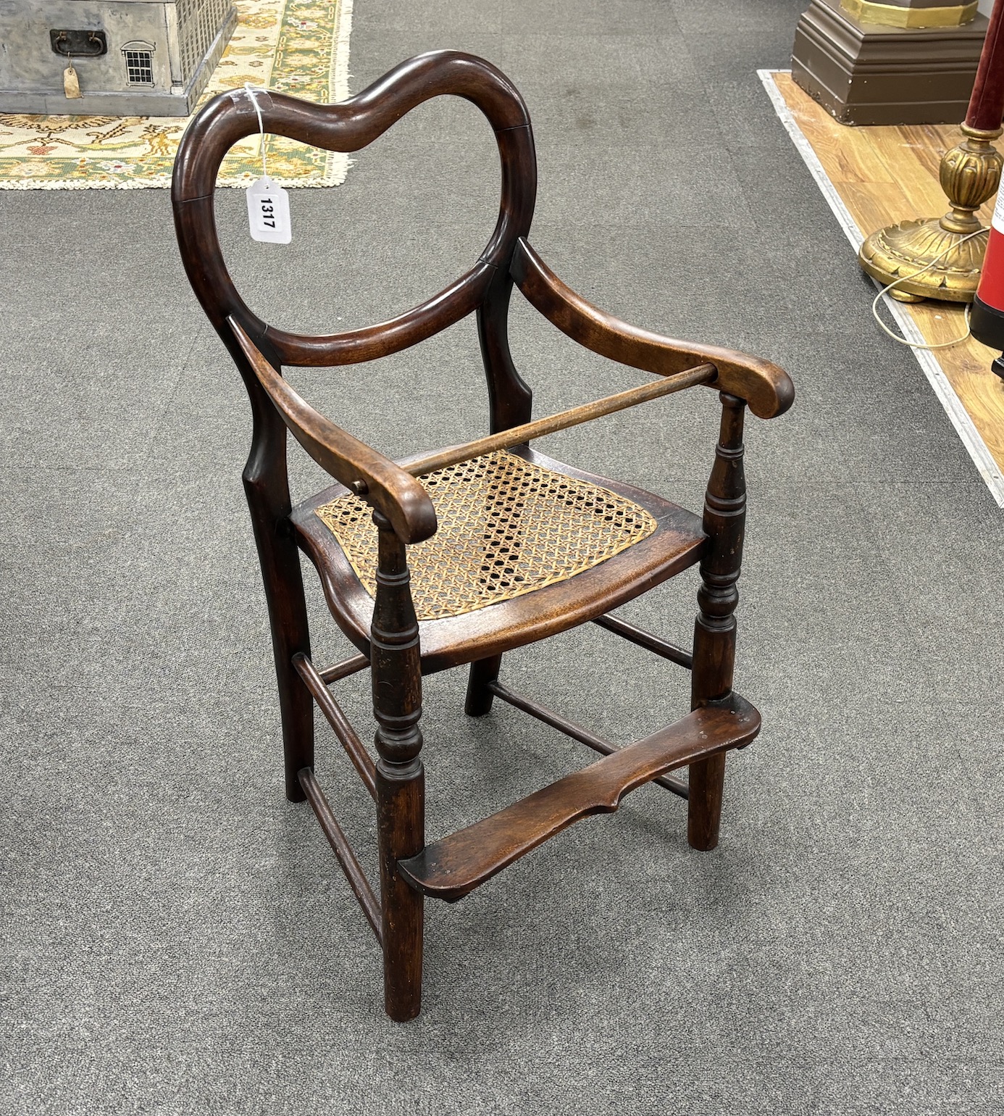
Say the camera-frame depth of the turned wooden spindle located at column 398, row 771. About 154 cm.
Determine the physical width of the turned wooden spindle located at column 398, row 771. About 4 cm.
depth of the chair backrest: About 160 cm.
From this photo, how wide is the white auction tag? About 4 cm.
